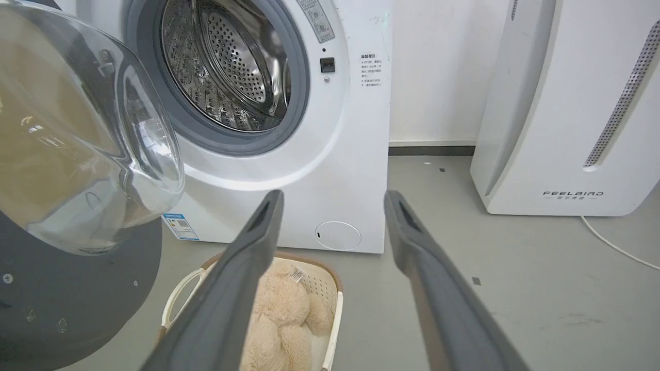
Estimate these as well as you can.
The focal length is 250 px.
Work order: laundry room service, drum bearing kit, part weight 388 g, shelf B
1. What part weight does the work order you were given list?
388 g
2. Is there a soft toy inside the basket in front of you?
Yes, there is one.
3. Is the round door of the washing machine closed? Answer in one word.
No
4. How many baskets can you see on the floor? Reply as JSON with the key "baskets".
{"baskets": 1}
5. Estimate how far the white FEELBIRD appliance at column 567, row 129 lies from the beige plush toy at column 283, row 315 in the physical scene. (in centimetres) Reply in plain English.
About 69.8 cm.
